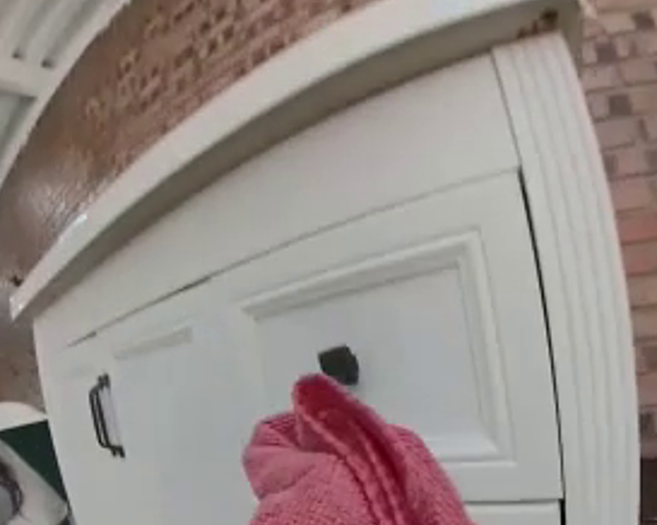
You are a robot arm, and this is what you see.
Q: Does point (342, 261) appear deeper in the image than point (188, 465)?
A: No
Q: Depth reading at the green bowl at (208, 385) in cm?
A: I can't answer that: there isn't a green bowl in the photo.
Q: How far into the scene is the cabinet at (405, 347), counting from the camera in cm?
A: 24.6 cm.
